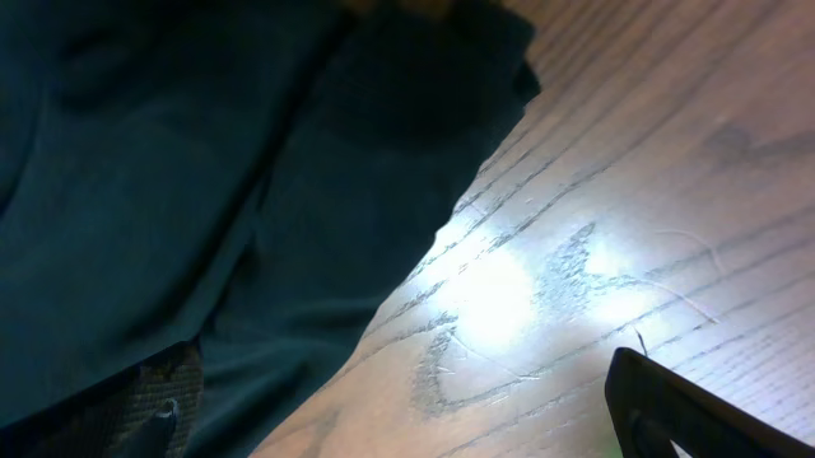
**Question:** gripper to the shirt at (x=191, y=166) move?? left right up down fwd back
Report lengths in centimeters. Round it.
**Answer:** left 9 cm / up 2 cm / forward 9 cm

